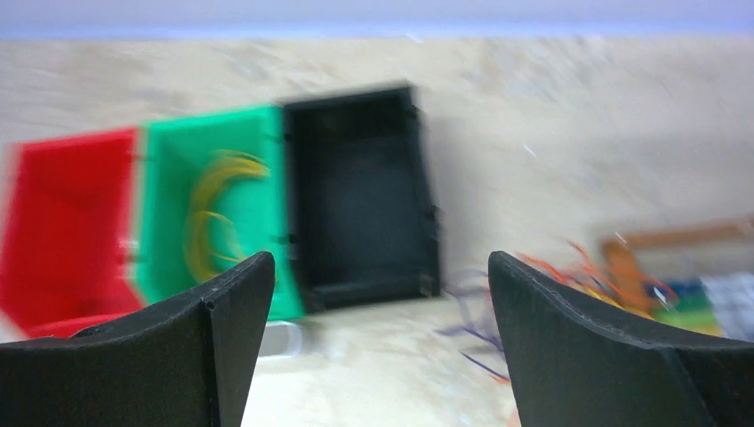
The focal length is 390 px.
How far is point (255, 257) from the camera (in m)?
0.133
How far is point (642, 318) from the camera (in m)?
0.083
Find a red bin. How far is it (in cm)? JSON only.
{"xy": [67, 293], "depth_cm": 36.0}
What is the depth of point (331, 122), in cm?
35.8
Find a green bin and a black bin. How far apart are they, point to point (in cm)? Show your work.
Green bin: pixel (189, 141), depth ~ 35.7 cm
Black bin: pixel (362, 211), depth ~ 38.2 cm
Gap across the image ~ 17.1 cm
Depth gap = 38.2 - 35.7 = 2.5 cm
Distance = sqrt(gap across the image**2 + depth gap**2) = sqrt(17.1**2 + 2.5**2) = 17.3 cm
